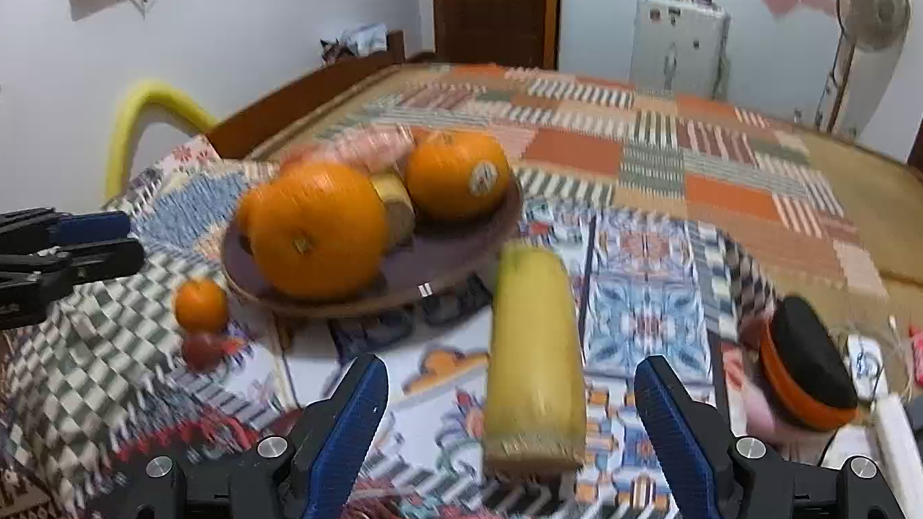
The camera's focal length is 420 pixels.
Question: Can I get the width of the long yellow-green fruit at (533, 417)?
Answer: roughly 0.034 meters

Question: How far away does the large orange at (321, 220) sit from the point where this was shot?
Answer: Roughly 0.165 meters.

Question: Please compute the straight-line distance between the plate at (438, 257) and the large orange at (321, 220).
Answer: That's roughly 0.076 meters.

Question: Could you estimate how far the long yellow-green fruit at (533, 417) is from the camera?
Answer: The depth is 0.129 meters.

